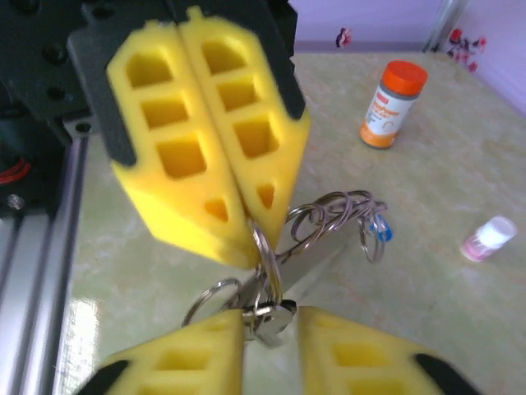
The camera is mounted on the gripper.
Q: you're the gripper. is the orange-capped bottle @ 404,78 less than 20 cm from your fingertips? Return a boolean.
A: false
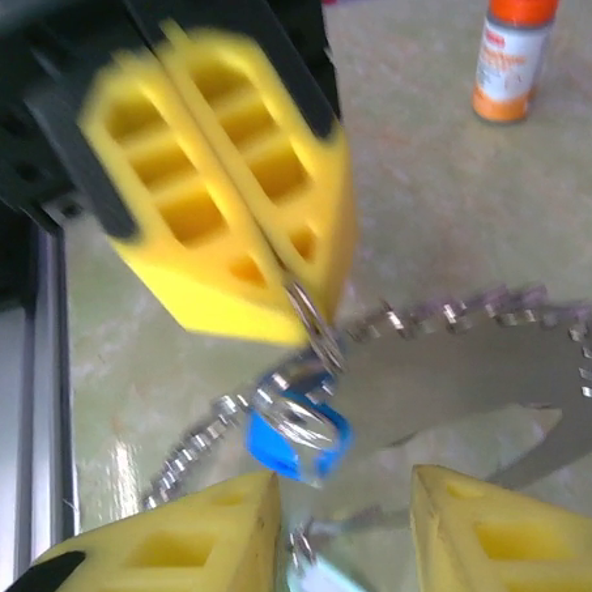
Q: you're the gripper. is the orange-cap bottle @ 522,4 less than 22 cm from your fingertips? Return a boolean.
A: false
